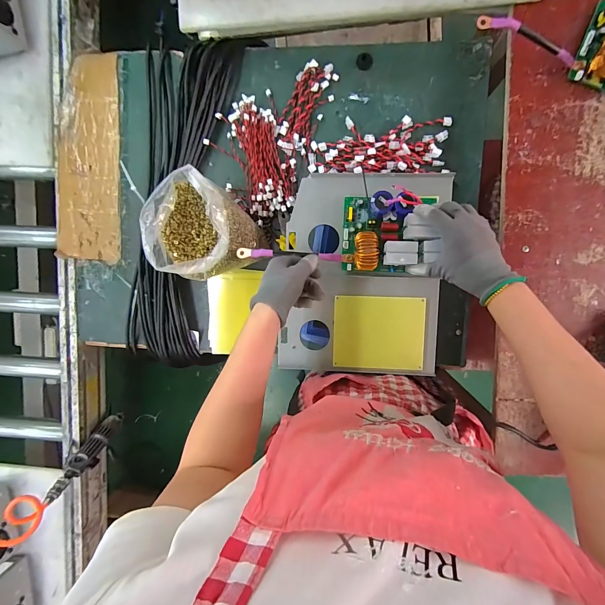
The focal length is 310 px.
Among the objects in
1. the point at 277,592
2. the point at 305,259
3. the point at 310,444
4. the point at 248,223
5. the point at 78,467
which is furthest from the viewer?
the point at 78,467

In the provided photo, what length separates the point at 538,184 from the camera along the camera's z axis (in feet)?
1.641

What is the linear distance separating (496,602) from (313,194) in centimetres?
52.2

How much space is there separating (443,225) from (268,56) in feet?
1.592

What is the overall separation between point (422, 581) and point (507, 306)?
0.310 m

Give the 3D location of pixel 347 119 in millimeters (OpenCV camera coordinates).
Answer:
(87, -344, 592)

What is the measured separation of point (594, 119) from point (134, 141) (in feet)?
2.730

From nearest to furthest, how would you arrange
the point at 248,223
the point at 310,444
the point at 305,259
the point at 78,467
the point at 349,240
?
the point at 310,444, the point at 305,259, the point at 349,240, the point at 248,223, the point at 78,467

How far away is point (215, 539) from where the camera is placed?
19.8 centimetres

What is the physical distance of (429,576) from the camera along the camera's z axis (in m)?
0.182

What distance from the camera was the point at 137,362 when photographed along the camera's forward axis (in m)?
1.429

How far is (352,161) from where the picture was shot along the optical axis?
57.0 centimetres

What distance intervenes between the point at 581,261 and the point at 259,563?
0.622m

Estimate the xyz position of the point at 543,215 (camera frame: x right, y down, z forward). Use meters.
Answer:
(0.401, -0.145, 0.501)

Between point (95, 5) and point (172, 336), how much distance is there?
730 mm

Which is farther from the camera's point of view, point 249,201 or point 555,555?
point 249,201

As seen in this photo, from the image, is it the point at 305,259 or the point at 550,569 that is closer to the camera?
the point at 550,569

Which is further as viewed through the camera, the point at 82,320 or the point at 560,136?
the point at 82,320

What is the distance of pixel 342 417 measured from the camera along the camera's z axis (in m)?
0.348

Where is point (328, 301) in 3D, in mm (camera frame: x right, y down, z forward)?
(47, -2, 541)

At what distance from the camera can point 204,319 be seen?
2.195 feet

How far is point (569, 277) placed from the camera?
503 millimetres

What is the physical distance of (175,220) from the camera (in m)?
0.559
